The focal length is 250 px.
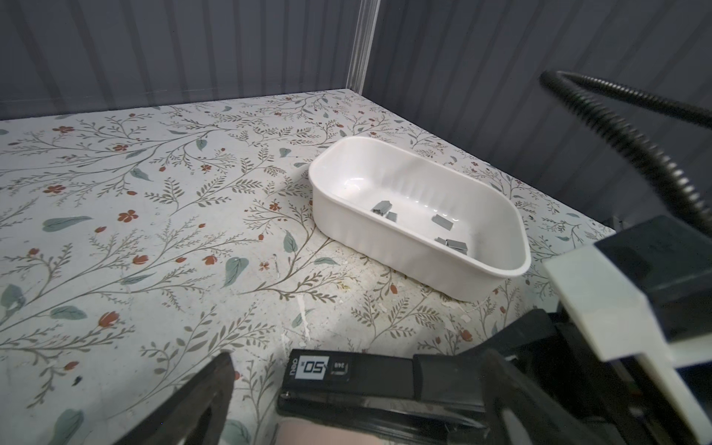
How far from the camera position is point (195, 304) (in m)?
0.207

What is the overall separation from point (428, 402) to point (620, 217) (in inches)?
25.26

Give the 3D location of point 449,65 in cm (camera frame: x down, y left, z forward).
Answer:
(-36.1, -22.8, 61.4)

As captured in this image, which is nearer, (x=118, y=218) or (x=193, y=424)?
(x=193, y=424)

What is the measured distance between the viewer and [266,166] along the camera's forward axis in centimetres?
36.8

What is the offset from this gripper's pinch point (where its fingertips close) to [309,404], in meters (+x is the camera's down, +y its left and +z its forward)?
(0.057, 0.029, 0.065)

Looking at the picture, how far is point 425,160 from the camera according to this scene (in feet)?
1.148

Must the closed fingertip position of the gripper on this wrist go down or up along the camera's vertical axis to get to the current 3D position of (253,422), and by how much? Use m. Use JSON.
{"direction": "down", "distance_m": 0.071}

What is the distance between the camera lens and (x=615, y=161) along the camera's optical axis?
19.31 inches

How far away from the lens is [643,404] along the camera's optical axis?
0.379 feet

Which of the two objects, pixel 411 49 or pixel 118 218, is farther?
pixel 411 49

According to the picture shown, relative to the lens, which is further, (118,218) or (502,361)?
(118,218)

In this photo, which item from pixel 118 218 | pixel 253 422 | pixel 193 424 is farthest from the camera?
pixel 118 218

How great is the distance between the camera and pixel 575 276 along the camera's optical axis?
96 millimetres

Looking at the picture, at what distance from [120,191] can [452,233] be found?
403mm

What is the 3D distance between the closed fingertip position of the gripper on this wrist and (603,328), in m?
0.088

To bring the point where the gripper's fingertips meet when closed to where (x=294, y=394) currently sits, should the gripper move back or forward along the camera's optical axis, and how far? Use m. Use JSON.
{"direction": "forward", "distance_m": 0.061}

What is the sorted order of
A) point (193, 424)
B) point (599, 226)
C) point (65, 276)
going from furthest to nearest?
point (599, 226), point (65, 276), point (193, 424)

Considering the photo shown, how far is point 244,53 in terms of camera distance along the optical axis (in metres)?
0.519

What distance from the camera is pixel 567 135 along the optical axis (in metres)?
0.521

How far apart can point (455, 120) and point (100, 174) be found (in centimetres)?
69.1

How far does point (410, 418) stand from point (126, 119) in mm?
502

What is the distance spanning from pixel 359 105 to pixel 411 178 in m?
0.370

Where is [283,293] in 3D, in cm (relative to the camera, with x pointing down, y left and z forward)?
(6.2, 6.8, 23.2)

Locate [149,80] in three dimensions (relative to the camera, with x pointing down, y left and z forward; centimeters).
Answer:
(-22.8, 35.6, 42.9)

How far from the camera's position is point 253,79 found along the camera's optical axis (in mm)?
564

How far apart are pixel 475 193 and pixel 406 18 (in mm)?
540
